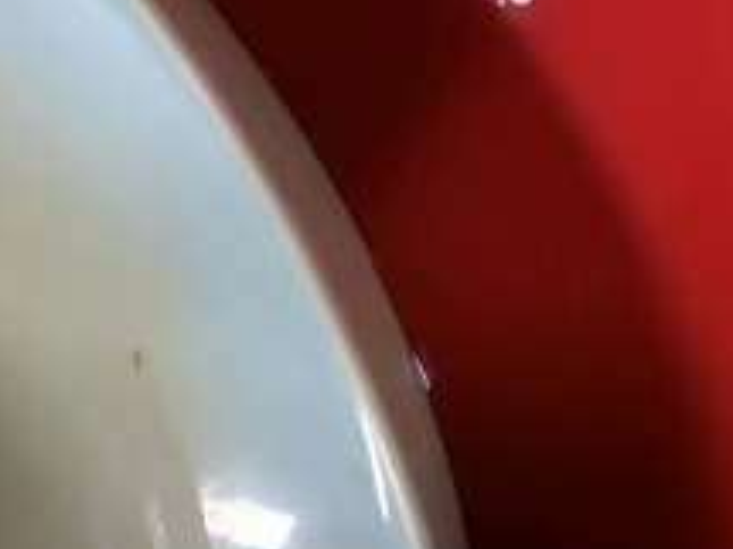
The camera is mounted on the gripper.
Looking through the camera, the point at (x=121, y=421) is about 0.107 m away.
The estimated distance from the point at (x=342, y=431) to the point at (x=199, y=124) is 0.028 m.
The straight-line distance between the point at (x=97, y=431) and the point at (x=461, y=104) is 0.050 m.
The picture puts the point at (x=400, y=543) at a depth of 0.093 m.
